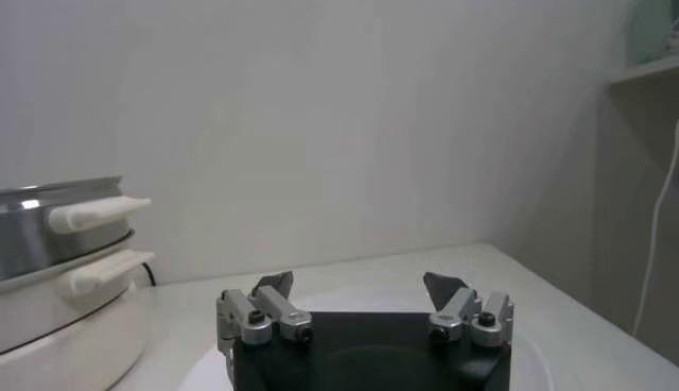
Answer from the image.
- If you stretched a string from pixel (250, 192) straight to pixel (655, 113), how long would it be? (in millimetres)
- 805 mm.
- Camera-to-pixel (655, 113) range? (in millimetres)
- 675 mm.
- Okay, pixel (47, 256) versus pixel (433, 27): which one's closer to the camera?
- Pixel (47, 256).
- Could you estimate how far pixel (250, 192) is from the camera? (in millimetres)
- 674 mm.
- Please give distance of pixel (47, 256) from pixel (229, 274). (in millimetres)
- 402 mm.
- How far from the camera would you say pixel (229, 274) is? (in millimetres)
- 697 mm.
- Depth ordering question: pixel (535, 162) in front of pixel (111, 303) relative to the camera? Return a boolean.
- False
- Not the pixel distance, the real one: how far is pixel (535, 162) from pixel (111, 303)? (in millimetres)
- 727 mm.
